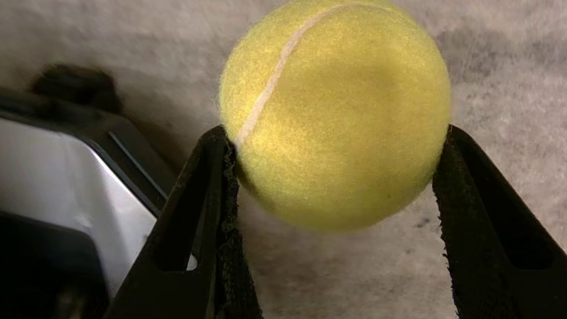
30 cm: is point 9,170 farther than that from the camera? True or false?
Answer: true
